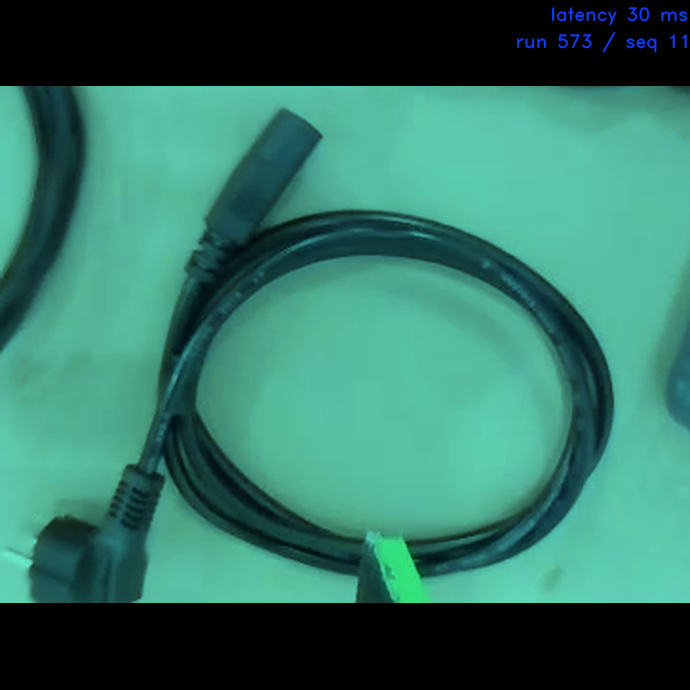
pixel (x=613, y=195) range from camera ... 20.7 cm.
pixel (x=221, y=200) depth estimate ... 19.4 cm.
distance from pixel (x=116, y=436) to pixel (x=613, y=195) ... 18.0 cm.
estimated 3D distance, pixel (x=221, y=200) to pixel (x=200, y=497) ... 9.2 cm.
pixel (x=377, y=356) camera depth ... 21.4 cm.
